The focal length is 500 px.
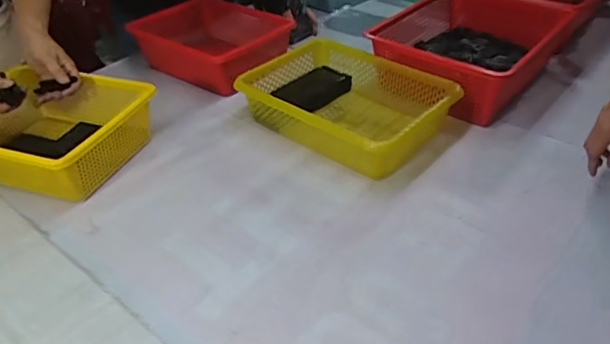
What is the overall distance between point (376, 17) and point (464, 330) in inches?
44.35

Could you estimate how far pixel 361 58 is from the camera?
1010 millimetres

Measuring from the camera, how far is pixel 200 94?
3.544 ft

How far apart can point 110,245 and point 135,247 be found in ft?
0.135

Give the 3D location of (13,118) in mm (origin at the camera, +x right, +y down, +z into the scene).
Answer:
(-524, -97, 946)

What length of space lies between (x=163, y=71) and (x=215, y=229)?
557 millimetres

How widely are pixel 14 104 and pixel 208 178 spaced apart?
13.43 inches

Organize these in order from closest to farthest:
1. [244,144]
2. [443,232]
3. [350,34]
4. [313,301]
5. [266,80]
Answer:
[313,301] < [443,232] < [244,144] < [266,80] < [350,34]

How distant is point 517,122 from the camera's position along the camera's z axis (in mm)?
931

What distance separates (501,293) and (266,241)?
32.1 cm

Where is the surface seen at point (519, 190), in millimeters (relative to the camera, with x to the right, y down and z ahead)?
(349, 29, 782)

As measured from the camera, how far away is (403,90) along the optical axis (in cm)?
96.9

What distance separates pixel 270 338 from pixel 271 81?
1.956 ft

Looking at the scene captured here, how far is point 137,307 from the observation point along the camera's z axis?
0.642m

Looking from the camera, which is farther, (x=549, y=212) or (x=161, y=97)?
(x=161, y=97)

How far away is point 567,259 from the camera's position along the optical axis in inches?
25.74

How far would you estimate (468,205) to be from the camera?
0.748 metres

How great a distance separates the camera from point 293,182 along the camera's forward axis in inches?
31.68

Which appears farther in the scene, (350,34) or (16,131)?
(350,34)

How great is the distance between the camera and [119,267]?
27.34 inches

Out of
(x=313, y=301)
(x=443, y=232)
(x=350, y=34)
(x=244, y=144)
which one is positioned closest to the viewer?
(x=313, y=301)

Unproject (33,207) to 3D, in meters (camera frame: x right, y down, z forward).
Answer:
(-0.425, 0.055, 0.822)

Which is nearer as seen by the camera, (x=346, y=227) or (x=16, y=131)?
(x=346, y=227)
